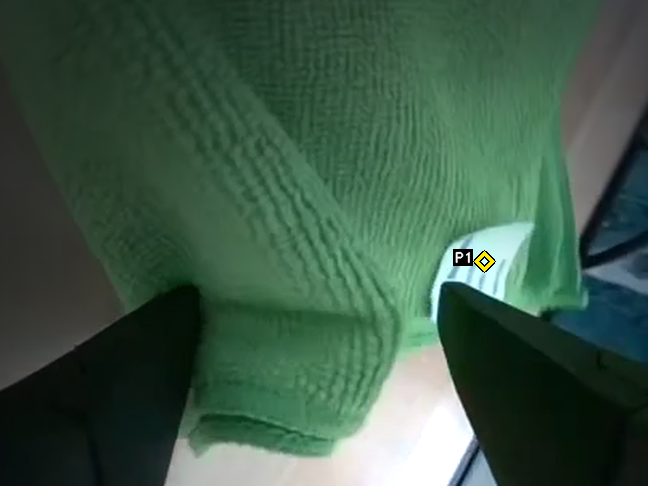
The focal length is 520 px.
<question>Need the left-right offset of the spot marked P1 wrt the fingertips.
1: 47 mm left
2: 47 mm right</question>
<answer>2</answer>
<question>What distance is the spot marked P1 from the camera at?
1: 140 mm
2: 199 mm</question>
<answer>1</answer>
